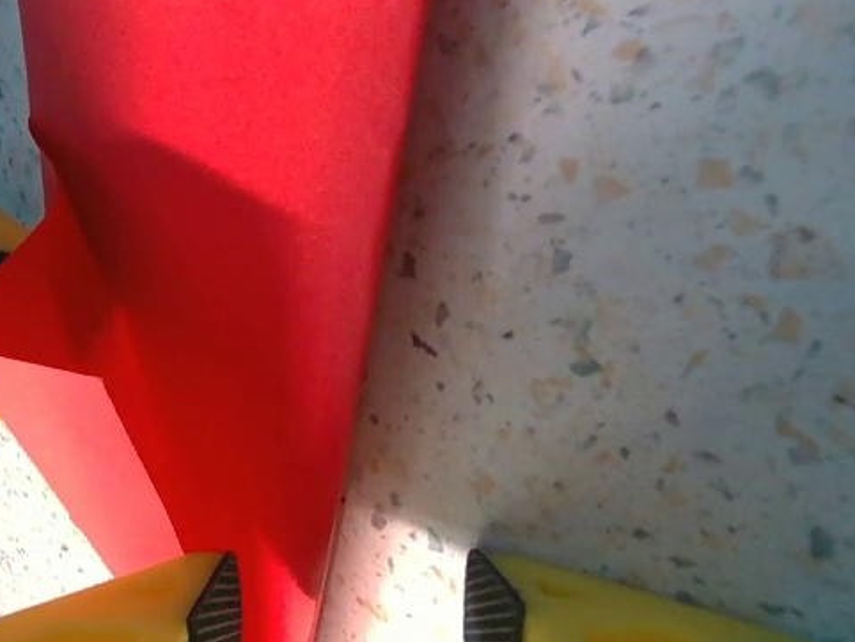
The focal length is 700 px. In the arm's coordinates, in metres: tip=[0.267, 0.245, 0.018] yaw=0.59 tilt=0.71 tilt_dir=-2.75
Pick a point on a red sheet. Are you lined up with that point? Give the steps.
Red sheet: pixel (167, 346)
Spot straight below the gripper: (402, 547)
Error right in the picture: about -0.042 m
Error up in the picture: about 0.025 m
Picture right, in the arm's axes = (cos(yaw), sin(yaw)) = (cos(0.59), sin(0.59)) = (0.831, 0.556)
Picture up, in the arm's axes = (-sin(yaw), cos(yaw)) = (-0.556, 0.831)
Move = error right * picture right + error up * picture up = -0.042 * (0.831, 0.556) + 0.025 * (-0.556, 0.831) = (-0.049, -0.003) m
Target = tip + move = (0.267, 0.245) + (-0.049, -0.003) = (0.218, 0.242) m
Length of the move = sqrt((-0.049)^2 + (-0.003)^2) = 0.049 m
Lined up (within 0.02 m)? 0.049 >= 0.02, so no
